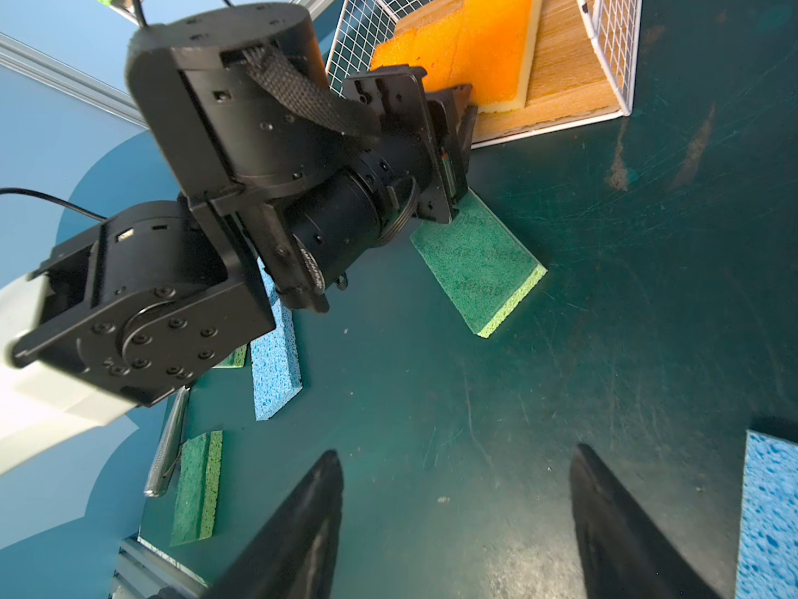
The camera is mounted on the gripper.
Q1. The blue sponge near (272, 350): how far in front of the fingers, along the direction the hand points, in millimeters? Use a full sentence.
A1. The along-axis distance from the fingertips to the blue sponge near (272, 350) works out to 302 mm.

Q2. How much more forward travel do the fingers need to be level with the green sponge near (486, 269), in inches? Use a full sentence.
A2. The forward offset of the green sponge near (486, 269) from the gripper's fingertips along the gripper's axis is 7.7 in.

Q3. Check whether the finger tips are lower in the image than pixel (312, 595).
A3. No.

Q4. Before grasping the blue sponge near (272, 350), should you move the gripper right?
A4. No.

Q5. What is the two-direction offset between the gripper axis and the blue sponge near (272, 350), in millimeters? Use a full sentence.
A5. In the gripper's own frame, pointing the fingers straight at the blue sponge near (272, 350) calls for a shift of 220 mm to the left and 207 mm down.

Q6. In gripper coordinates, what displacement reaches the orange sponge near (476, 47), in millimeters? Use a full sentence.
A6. In the gripper's own frame, the offset from the fingertips to the orange sponge near (476, 47) is 25 mm to the right, 104 mm up and 326 mm forward.

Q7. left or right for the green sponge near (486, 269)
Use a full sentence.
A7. The lateral correction needed for the green sponge near (486, 269) is to the right.

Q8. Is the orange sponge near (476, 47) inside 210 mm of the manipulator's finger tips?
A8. No.

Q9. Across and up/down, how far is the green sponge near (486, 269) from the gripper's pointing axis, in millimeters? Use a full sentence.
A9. The sideways and vertical offset from the gripper's axis to the green sponge near (486, 269) is 30 mm to the right and 44 mm down.

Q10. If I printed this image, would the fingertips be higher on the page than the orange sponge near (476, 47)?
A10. No.

